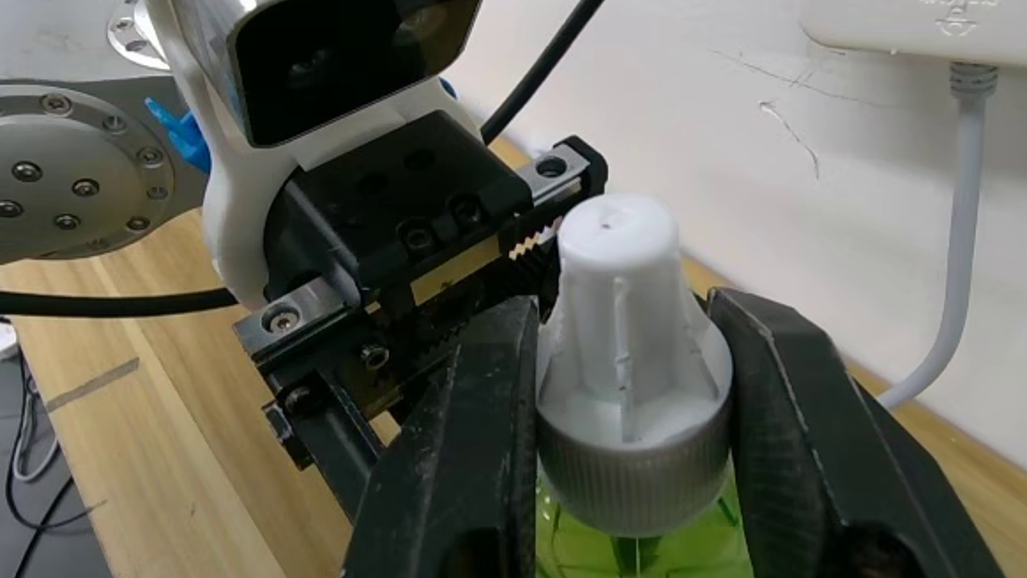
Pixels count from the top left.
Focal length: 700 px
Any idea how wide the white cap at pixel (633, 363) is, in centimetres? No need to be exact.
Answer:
2 centimetres
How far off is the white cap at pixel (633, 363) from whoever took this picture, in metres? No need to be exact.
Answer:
0.08 metres
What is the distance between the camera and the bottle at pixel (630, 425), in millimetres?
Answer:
81 millimetres
